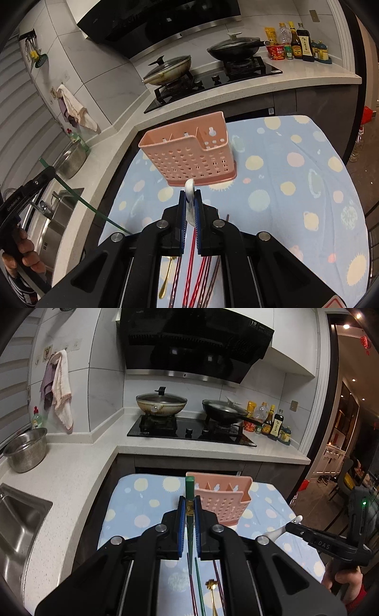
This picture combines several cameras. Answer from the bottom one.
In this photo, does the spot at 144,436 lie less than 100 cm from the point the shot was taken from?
Yes.

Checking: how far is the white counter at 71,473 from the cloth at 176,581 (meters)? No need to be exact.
0.46 m.

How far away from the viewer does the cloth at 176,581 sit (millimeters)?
241 mm.

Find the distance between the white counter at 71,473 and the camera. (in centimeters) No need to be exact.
38 cm.

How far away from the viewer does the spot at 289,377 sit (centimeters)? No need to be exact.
98 cm.

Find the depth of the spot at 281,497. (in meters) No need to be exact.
0.55 m.

